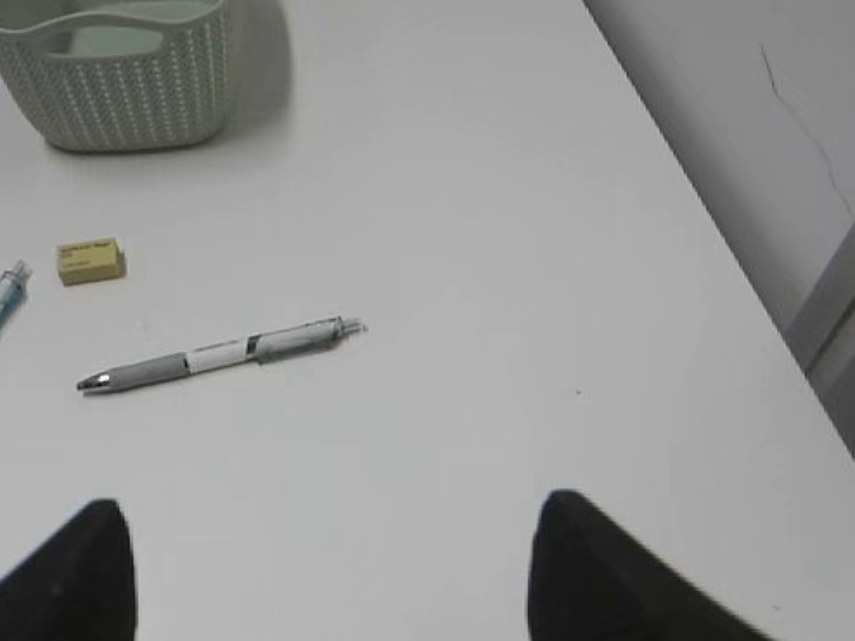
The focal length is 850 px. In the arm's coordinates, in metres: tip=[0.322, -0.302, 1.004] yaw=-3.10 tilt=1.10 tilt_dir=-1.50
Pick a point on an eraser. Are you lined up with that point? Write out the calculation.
Eraser: at (92, 260)
Spot straight below the gripper: below the picture
Error right in the picture ≈ -0.136 m
Error up in the picture ≈ 0.286 m
Picture right, in the arm's axes = (cos(yaw), sin(yaw)) = (cos(-3.10), sin(-3.10)) = (-0.999, -0.042)
Picture up, in the arm's axes = (-sin(yaw), cos(yaw)) = (0.042, -0.999)
Move = error right × picture right + error up × picture up = -0.136 × (-0.999, -0.042) + 0.286 × (0.042, -0.999) = (0.148, -0.280) m
New position = tip + move = (0.322, -0.302) + (0.148, -0.280) = (0.470, -0.582) m
Distance to move = √(0.148² + (-0.280)²) = 0.317 m
Lined up (within 0.02 m)? 0.317 ≥ 0.02, so no
